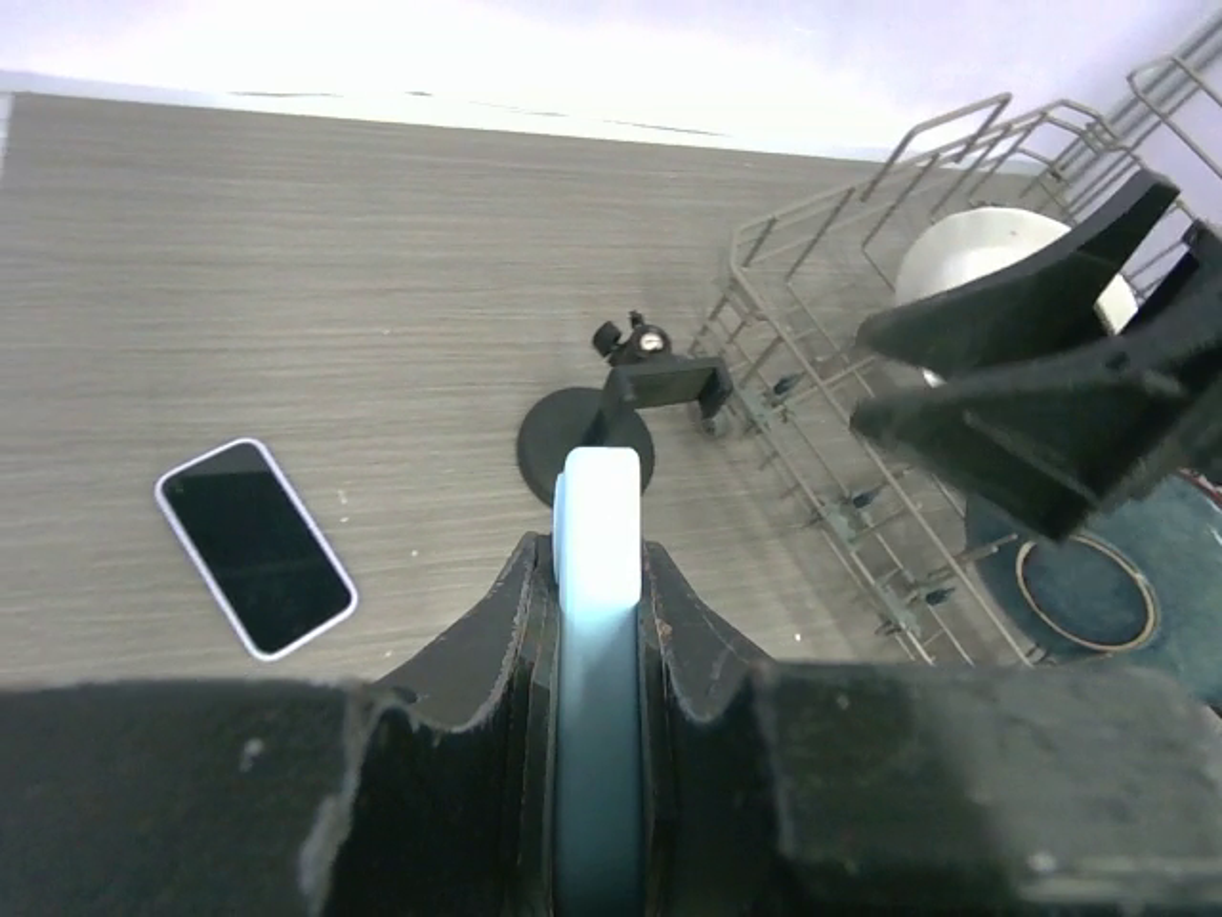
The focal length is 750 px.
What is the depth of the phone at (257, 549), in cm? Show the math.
Physical size ≈ 15.1 cm
Edges: (199, 456), (313, 637)
Size in pixels = √((313 − 199)² + (637 − 456)²) = 214 px
Depth = focal length × physical size / size in pixels = 750 × 15.1 / 214 = 52.9 cm
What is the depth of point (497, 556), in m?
0.558
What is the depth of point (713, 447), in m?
0.644
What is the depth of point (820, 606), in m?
0.612
